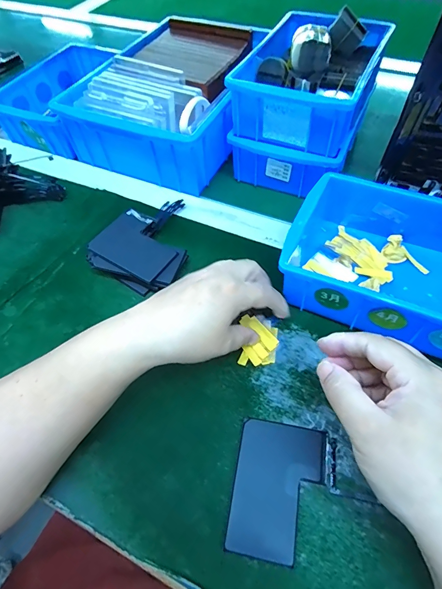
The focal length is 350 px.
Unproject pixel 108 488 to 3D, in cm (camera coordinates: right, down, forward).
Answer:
(-8.3, 14.2, 25.7)

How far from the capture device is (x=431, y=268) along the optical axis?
0.346m

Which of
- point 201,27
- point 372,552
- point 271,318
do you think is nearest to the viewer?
point 372,552

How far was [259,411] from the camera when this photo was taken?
0.285m

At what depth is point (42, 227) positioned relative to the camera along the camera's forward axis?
0.412m

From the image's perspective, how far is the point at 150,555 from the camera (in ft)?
0.770

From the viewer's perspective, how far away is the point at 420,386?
0.183 meters

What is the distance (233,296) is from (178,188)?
0.767ft

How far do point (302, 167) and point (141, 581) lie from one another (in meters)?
0.467

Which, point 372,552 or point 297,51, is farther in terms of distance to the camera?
point 297,51

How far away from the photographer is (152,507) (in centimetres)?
25.0

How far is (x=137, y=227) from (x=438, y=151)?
0.299 m

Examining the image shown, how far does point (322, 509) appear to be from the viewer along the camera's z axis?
0.245 meters

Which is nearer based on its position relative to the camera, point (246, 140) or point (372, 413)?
point (372, 413)

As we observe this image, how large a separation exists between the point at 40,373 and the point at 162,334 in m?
0.085

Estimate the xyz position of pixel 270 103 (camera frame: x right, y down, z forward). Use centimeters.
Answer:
(5.1, -19.5, 35.7)

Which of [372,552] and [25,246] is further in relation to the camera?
[25,246]

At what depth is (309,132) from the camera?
360 mm

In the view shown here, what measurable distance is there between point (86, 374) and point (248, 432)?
0.130 metres

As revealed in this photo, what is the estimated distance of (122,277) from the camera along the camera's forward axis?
35.9 cm

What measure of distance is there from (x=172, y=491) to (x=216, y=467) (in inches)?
1.41

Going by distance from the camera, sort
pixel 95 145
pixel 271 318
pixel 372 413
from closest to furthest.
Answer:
pixel 372 413 < pixel 271 318 < pixel 95 145

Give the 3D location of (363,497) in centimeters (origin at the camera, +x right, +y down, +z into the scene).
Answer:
(10.1, 14.4, 24.8)
